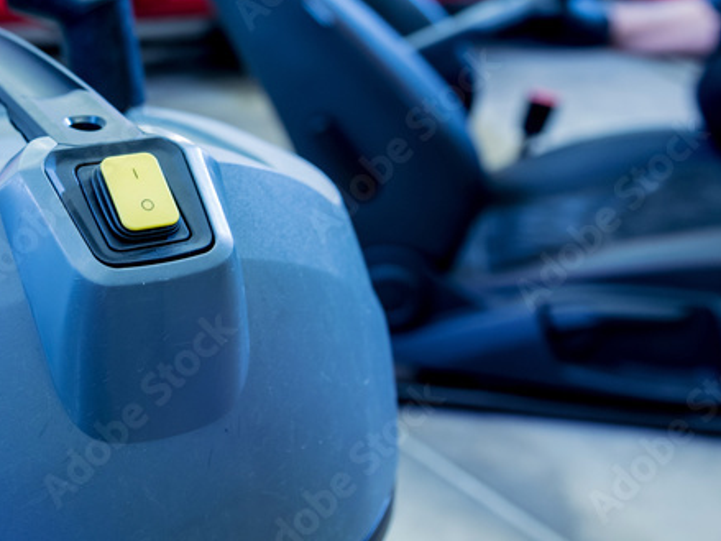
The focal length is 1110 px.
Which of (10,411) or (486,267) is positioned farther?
(486,267)

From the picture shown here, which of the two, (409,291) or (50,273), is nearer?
(50,273)

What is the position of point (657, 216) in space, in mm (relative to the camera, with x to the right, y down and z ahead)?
(341, -66, 1339)

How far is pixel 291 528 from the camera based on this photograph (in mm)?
529

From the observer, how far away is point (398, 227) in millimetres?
1316

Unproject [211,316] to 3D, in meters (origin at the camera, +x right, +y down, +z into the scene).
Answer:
(-0.06, 0.02, 0.45)

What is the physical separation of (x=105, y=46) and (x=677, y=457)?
92cm

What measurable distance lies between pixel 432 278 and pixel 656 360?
27 centimetres

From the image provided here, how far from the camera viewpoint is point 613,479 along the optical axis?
124 centimetres

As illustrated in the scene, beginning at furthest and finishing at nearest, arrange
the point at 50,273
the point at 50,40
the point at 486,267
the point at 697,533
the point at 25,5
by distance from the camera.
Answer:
the point at 50,40
the point at 486,267
the point at 697,533
the point at 25,5
the point at 50,273

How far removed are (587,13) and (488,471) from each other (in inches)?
22.5

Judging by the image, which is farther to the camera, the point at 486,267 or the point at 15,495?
the point at 486,267

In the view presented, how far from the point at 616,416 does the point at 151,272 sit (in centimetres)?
100

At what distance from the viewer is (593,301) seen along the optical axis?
51.5 inches

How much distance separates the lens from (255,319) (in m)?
0.50

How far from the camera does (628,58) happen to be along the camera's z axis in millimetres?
3277

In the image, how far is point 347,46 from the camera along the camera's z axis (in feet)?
4.02

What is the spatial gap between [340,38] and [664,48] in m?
0.50

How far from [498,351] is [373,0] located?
52 cm

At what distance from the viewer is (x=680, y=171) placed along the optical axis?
56.2 inches

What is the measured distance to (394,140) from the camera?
49.8 inches

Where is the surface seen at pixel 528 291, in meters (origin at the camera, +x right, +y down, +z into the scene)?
(0.19, 0.02, 1.33)

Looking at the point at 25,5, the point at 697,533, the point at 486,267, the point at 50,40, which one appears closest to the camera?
the point at 25,5
